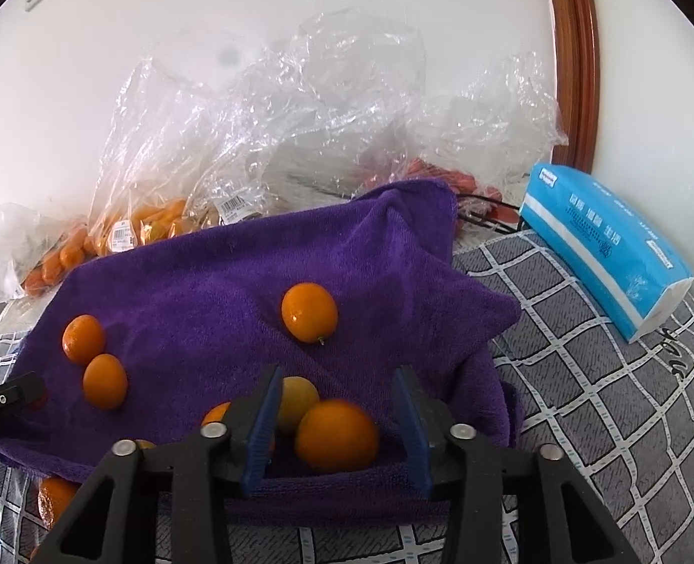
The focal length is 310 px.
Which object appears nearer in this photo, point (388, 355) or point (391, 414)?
point (391, 414)

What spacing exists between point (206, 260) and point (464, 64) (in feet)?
1.32

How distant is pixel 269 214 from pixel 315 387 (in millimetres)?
179

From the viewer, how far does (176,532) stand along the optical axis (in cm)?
3.7

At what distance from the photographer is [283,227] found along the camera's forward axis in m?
0.24

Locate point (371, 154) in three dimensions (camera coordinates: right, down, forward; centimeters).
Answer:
(2.2, -11.1, 25.1)

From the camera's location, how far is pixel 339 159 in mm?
254

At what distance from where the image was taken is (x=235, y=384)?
15.6 cm

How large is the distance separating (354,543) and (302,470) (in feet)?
0.14

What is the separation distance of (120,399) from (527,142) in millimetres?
458

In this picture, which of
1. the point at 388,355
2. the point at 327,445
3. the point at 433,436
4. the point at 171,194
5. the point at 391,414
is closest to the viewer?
the point at 433,436

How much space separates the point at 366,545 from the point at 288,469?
0.163ft

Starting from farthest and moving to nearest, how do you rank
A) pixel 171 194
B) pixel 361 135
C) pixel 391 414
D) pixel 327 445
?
pixel 171 194 → pixel 361 135 → pixel 391 414 → pixel 327 445

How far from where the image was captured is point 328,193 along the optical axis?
27.9cm

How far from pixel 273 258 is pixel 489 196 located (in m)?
0.22

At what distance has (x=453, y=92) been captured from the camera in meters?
0.34

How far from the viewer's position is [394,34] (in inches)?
6.05

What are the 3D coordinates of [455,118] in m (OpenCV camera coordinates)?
(0.131, -0.196, 0.314)

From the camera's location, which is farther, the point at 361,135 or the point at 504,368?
the point at 361,135

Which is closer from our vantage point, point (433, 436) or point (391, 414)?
point (433, 436)

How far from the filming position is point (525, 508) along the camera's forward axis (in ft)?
0.18

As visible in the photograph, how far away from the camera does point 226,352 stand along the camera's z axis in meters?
0.17

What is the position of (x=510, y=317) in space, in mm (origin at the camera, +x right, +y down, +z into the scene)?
(76, 16, 128)
